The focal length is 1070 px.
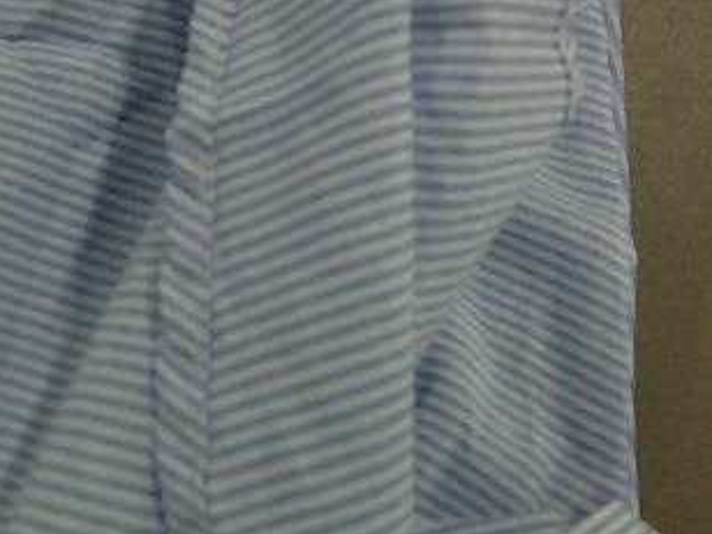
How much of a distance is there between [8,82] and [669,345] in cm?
12.7

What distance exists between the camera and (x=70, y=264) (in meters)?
0.18

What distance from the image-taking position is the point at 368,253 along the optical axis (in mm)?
160

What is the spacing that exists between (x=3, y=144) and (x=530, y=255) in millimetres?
95

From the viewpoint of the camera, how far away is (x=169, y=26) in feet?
0.63

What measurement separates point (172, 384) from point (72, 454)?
1.9cm

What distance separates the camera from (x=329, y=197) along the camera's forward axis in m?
0.16

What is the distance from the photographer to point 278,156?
166 mm

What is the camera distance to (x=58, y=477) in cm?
16.4

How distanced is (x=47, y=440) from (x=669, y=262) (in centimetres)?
11.5

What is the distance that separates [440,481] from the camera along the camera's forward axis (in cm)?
18.2

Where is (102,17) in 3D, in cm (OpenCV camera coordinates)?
(-4.6, -4.6, 19.0)

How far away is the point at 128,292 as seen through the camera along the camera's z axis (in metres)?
0.17

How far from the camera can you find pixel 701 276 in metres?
0.20

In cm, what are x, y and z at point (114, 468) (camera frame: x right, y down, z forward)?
(-3.7, 3.1, 16.4)

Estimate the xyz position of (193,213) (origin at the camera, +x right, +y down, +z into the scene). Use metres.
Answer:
(-0.026, -0.008, 0.169)
